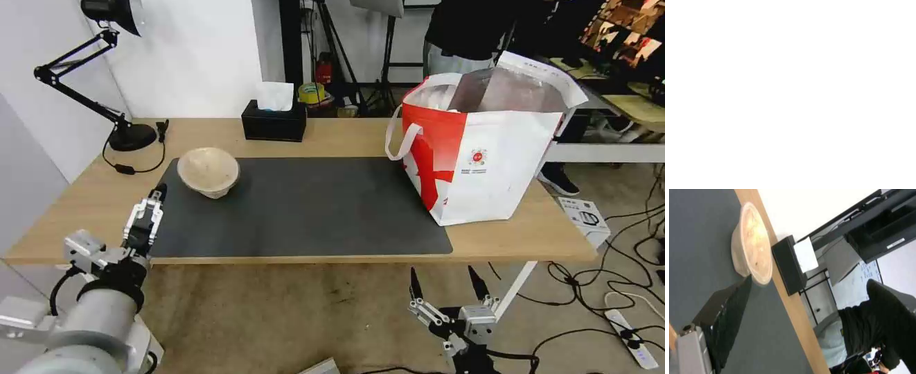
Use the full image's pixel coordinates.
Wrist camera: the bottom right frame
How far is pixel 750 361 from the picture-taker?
35.1 centimetres

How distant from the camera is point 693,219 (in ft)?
1.053

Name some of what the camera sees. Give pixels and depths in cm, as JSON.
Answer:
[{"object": "beige pulp bowl", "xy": [751, 243], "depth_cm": 46.5}]

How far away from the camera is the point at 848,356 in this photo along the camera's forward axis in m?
1.382

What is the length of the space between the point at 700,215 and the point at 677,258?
4.52 inches

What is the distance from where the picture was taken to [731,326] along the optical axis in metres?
0.094

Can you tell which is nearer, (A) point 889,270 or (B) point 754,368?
(B) point 754,368

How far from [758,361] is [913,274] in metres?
3.329

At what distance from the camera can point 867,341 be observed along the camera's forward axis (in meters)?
1.311

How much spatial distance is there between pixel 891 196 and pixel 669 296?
0.987m

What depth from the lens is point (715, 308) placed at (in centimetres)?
8.4

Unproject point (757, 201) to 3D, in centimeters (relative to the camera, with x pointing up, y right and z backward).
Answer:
(29.2, -16.8, -72.8)

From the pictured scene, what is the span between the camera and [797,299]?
833mm

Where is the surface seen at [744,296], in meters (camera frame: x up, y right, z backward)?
(-0.008, -0.036, -0.112)

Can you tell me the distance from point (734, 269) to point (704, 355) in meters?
0.351

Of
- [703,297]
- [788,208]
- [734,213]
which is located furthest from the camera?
[788,208]

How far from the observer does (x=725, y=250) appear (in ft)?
1.274

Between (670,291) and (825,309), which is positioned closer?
(670,291)
